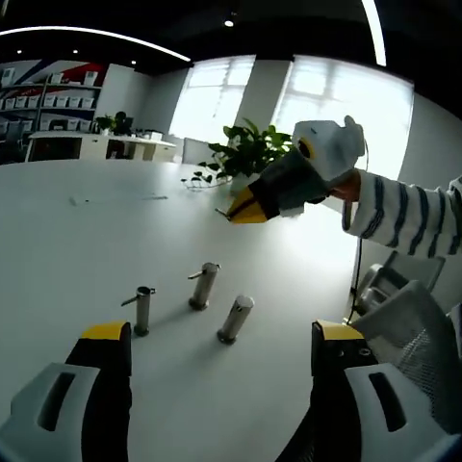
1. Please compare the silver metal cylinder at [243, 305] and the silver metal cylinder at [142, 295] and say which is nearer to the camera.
the silver metal cylinder at [142, 295]
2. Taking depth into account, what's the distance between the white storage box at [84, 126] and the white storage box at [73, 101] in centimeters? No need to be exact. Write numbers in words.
seventy-four centimetres
